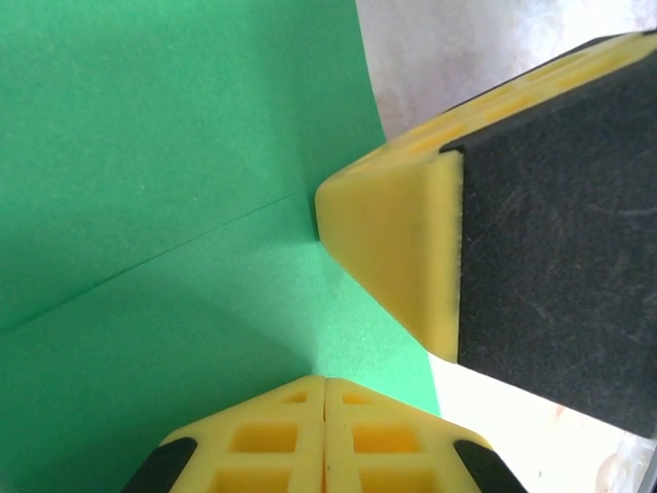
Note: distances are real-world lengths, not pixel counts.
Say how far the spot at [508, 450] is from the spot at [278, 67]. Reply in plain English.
Straight line: 16.6cm.
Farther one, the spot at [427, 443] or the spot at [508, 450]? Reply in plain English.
That would be the spot at [508, 450].
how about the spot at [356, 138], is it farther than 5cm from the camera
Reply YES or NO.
YES.
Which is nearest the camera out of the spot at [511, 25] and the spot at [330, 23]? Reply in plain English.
The spot at [330, 23].
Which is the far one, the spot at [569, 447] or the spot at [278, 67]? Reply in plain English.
The spot at [569, 447] is farther.
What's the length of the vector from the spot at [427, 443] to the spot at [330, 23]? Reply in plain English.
That's roughly 8.5cm.
